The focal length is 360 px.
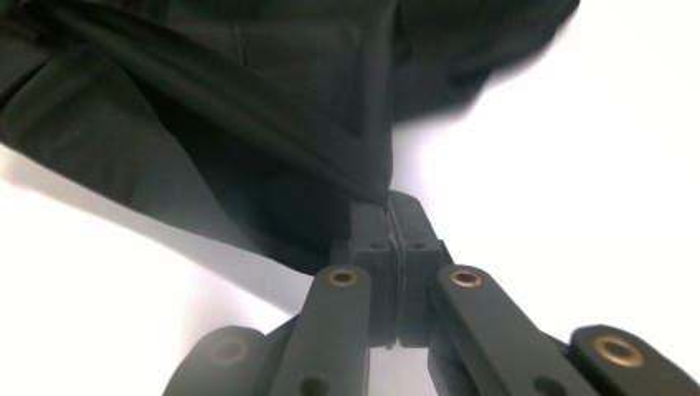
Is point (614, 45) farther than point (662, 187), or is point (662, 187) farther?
point (614, 45)

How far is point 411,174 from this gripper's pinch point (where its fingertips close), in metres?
0.052

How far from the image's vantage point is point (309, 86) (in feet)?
0.539

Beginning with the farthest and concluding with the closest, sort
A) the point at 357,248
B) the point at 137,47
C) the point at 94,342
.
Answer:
the point at 137,47, the point at 94,342, the point at 357,248

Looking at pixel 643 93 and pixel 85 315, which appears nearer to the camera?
pixel 85 315

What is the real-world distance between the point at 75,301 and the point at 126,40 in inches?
4.73

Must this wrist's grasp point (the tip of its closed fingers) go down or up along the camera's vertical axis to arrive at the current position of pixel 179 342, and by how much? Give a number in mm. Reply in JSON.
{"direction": "down", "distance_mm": 45}

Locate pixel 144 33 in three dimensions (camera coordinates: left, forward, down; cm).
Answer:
(9.9, 17.1, -7.9)

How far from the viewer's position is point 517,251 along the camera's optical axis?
0.455 ft

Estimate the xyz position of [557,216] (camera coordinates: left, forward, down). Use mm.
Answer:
(-84, 145, 8)

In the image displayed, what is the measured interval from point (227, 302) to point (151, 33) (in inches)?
5.24

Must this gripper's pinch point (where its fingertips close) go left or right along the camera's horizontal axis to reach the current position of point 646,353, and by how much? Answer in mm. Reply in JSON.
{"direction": "right", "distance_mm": 34}

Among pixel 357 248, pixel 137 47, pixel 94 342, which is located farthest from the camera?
pixel 137 47

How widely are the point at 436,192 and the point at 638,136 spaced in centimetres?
9.9

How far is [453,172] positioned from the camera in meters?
0.157

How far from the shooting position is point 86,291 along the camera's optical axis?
13.9cm

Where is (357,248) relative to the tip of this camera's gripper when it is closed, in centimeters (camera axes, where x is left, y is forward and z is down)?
(0.7, -3.5, 0.4)

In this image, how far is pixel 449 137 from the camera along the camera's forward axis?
16.7cm

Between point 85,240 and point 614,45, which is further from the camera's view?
point 614,45

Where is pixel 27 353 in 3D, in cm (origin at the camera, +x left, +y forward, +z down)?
(11.5, 12.8, 5.6)

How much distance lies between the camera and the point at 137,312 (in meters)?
0.133

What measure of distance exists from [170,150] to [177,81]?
33mm

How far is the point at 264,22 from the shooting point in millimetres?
181

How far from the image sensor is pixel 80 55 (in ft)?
0.569

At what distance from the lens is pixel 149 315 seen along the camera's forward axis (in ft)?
0.434

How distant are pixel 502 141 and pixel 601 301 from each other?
7.6 cm

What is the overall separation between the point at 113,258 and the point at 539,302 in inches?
6.52
